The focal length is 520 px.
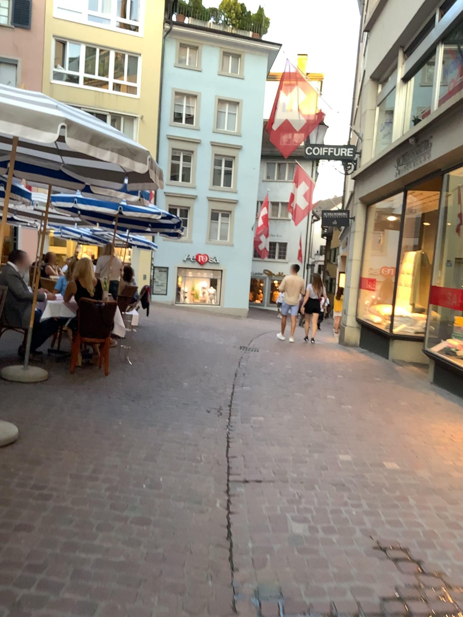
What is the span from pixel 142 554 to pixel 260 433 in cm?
205

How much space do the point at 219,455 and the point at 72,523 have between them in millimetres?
1407

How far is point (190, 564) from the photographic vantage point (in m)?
2.39

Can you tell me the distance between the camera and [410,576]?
239cm

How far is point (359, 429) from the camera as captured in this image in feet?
14.9

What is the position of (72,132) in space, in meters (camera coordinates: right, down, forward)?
(-0.84, -0.90, 2.75)

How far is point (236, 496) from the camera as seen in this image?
10.4 ft

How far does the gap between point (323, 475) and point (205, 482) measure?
834mm

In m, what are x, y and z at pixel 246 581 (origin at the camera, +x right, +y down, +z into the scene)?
(0.07, 1.25, 2.31)

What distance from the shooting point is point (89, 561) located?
7.58 feet

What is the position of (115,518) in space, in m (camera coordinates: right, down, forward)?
(-0.60, 1.14, 2.71)

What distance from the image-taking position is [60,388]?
16.3 feet

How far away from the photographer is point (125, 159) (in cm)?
294

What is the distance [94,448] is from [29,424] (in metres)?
0.66

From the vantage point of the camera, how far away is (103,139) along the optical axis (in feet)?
9.27

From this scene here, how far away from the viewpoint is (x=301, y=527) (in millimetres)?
2809
